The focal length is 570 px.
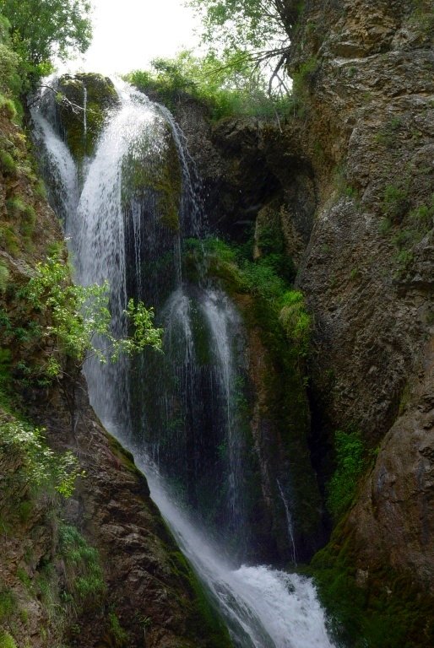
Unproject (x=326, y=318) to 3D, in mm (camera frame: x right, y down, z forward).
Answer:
(2456, -123, 12891)

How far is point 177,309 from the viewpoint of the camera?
13867 mm

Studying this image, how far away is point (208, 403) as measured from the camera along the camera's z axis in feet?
41.2

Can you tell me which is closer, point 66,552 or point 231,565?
point 66,552

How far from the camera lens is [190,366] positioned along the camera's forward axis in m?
12.9

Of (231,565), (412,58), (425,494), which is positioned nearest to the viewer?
(425,494)

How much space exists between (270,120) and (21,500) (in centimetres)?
1331

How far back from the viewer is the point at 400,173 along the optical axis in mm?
12305

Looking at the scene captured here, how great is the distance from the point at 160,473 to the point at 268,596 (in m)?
3.28

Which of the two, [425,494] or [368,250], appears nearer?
[425,494]

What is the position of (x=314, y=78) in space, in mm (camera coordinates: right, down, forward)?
(2589, -6511, 15234)

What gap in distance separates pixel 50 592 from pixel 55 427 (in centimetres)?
236

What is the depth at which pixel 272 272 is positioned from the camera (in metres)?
15.8

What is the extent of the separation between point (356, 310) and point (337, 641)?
20.5 ft

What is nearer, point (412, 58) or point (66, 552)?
point (66, 552)

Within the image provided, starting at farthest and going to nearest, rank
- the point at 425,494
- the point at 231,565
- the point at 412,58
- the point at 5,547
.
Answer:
the point at 412,58, the point at 231,565, the point at 425,494, the point at 5,547

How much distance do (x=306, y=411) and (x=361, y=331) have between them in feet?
6.86

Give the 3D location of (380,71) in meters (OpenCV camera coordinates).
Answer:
(3.94, -6.09, 13.83)

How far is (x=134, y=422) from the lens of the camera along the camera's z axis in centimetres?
1232

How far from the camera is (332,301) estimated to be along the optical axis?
12.9 meters

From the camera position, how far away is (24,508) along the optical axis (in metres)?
6.30

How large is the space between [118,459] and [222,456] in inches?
153

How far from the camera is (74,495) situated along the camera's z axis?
7.51 m
